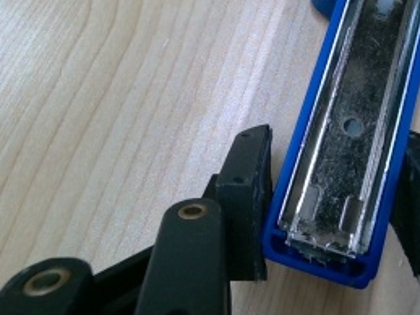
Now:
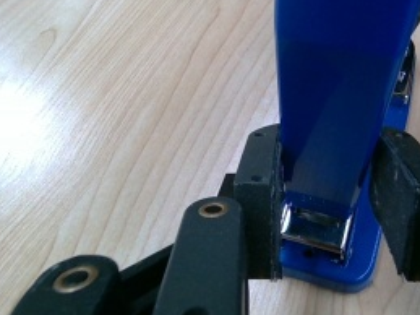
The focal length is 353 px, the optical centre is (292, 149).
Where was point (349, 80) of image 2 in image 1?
moved
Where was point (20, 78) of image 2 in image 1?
out of view
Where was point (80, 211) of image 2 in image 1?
out of view
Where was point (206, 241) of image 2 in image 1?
on the gripper
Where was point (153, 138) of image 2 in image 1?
out of view
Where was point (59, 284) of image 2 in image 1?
on the gripper
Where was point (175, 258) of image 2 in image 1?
on the gripper
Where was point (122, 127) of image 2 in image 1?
out of view
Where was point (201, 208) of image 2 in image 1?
on the gripper
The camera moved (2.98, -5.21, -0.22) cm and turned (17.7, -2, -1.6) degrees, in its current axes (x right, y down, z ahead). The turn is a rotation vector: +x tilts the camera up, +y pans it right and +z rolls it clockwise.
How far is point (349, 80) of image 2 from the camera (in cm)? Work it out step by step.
In image 1: it moved, so can't triangulate
Depth ≈ 7.0 cm
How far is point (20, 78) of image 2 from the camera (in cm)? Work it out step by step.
In image 1: out of view, so can't triangulate
Depth ≈ 19.6 cm
